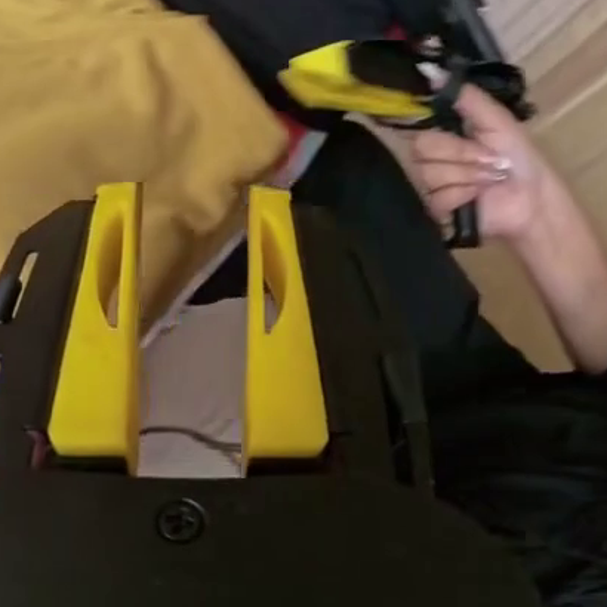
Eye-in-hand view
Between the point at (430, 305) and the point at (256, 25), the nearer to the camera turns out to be the point at (256, 25).
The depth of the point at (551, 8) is two hundred thirty-eight centimetres.
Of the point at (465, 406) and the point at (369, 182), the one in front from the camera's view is the point at (465, 406).
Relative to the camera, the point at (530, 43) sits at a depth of two hundred sixty-six centimetres.
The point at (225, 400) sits one hundred thirty-seven centimetres from the camera.
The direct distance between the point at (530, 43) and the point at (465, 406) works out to three hundred forty-two centimetres.
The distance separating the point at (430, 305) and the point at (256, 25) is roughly forty-four centimetres.
